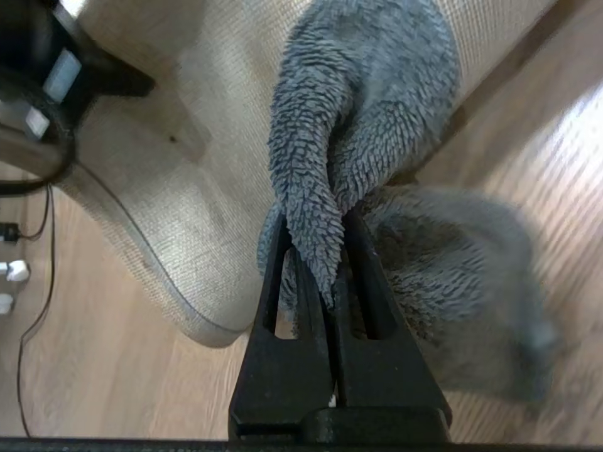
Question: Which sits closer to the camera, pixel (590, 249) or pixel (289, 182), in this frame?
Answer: Pixel (289, 182) is nearer.

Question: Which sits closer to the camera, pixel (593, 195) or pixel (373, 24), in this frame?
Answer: Pixel (373, 24) is nearer.

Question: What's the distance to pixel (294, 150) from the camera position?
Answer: Depth: 0.108 metres.

